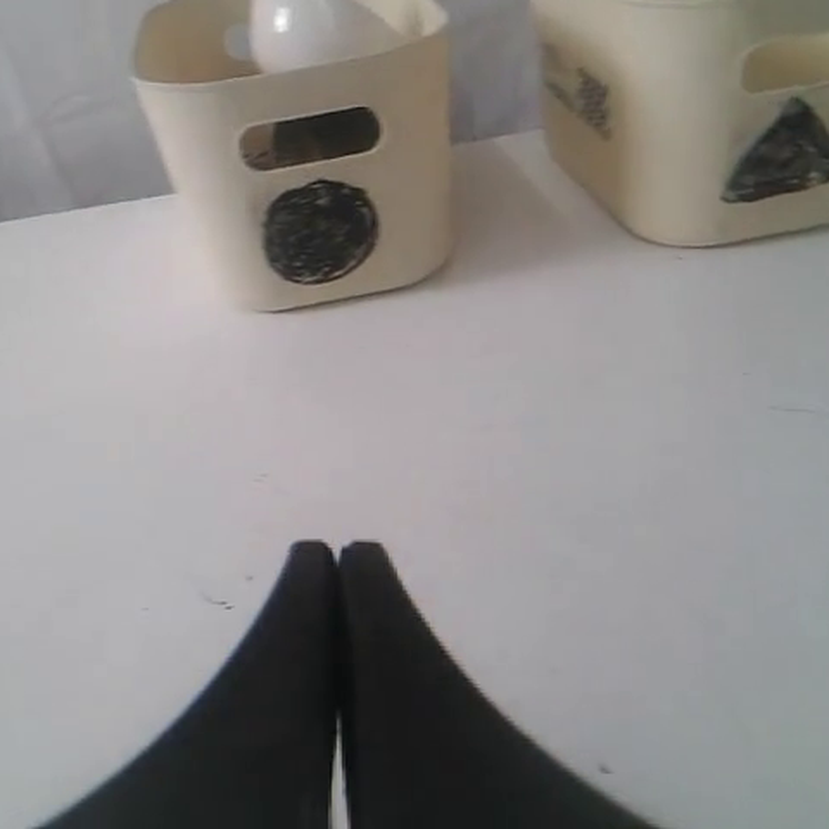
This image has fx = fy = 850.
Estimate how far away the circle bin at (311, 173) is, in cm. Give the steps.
True span ~ 16.1 cm
Edge pixels: (161, 155), (449, 155)
Span in pixels = 449 - 161 = 288 px
Distance from the camera = focal length * true span / span in pixels = 850 * 16.1 / 288 = 47.5 cm
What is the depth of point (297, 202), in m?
0.463
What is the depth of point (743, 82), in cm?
44.3
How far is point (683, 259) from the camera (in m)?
0.502
